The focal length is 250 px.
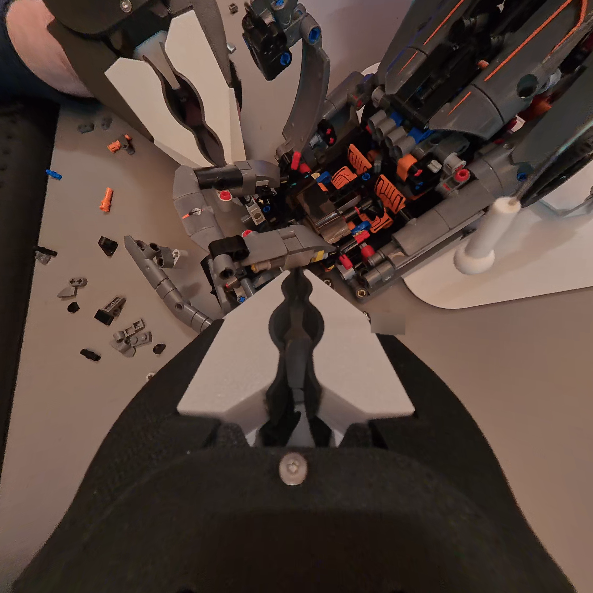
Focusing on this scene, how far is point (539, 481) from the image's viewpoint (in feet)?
0.44

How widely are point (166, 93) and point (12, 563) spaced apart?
33.2 centimetres

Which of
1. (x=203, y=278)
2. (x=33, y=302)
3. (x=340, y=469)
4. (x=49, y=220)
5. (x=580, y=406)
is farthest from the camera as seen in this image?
(x=49, y=220)

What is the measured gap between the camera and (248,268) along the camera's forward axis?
140 millimetres

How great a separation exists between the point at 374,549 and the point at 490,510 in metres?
0.03

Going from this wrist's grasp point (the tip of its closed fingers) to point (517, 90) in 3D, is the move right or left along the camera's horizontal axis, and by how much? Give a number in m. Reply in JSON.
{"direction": "right", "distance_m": 0.096}

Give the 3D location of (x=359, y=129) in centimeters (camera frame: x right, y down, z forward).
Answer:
(4.0, -10.6, 15.7)

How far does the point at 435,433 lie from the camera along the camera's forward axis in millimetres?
59

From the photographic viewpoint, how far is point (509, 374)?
14.9 cm

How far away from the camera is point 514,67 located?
0.10m

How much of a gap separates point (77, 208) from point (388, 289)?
0.31 metres

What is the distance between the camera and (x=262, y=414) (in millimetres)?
71

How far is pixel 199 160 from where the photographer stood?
0.16 m

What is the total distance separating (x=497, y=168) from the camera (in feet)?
0.40

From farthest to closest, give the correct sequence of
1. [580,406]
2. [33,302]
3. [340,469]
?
[33,302] > [580,406] > [340,469]

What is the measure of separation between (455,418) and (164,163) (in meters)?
0.30

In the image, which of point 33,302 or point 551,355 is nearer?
point 551,355

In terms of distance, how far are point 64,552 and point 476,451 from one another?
81mm

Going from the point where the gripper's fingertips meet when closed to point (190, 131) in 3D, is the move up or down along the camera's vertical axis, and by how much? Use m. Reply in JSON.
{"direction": "up", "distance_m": 0.089}

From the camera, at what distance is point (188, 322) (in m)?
0.17

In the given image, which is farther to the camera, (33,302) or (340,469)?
(33,302)

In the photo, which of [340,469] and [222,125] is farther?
[222,125]

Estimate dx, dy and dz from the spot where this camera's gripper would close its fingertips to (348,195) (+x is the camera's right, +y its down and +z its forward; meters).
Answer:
(0.032, -0.049, 0.004)

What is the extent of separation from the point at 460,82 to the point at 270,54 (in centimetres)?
9.1

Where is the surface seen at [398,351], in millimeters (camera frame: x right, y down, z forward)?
(34, 18, 82)

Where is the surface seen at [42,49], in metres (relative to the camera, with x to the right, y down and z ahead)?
(-0.211, -0.205, 0.207)

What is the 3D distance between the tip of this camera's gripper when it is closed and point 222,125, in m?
0.10
